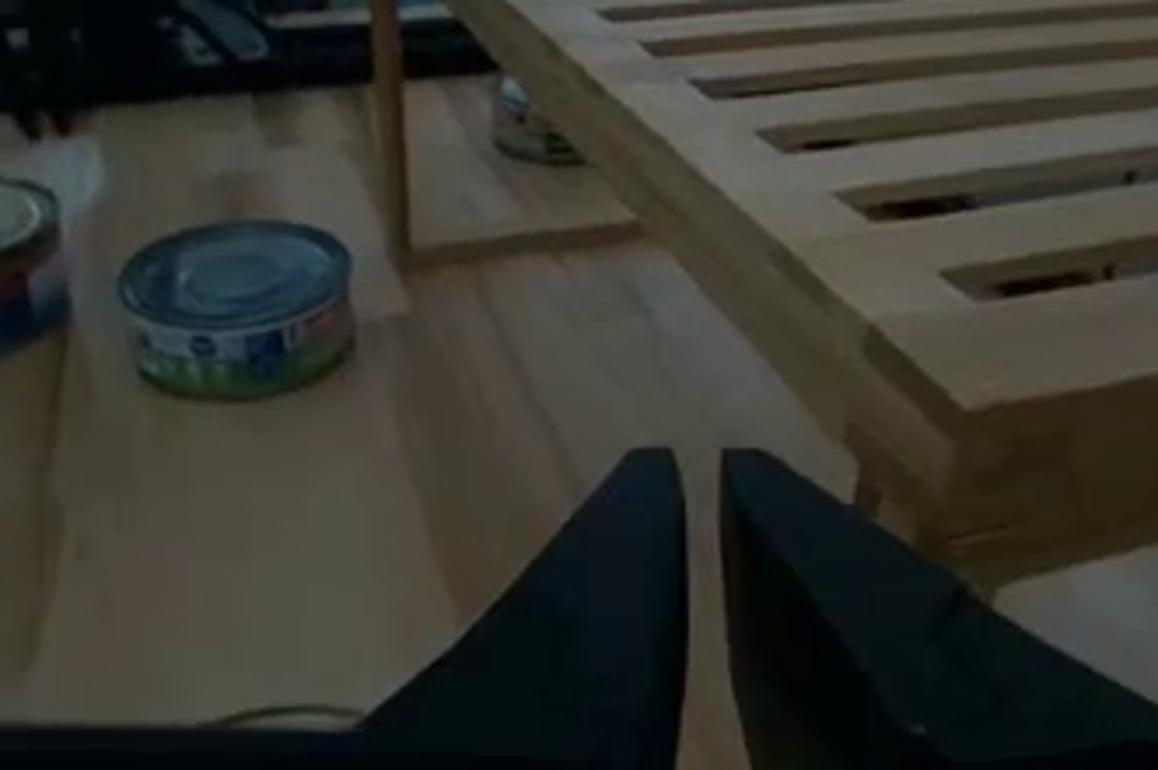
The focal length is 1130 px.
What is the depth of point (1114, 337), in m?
0.134
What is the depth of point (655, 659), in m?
0.065
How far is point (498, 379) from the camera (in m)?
0.428
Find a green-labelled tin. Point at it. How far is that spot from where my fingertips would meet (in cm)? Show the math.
Where the fingertips would meet: pixel (703, 494), depth ≈ 10.9 cm
Green-labelled tin: pixel (232, 288), depth ≈ 42.1 cm
Forward = object depth − fingertip depth = 42.1 − 10.9 = 31.2 cm
Right of the fingertips ≈ -14.5 cm
Down from the fingertips ≈ -2.3 cm
Straight-line distance = √(forward² + right² + down²) = √(31.2² + (-14.5)² + (-2.3)²) = 34.5 cm
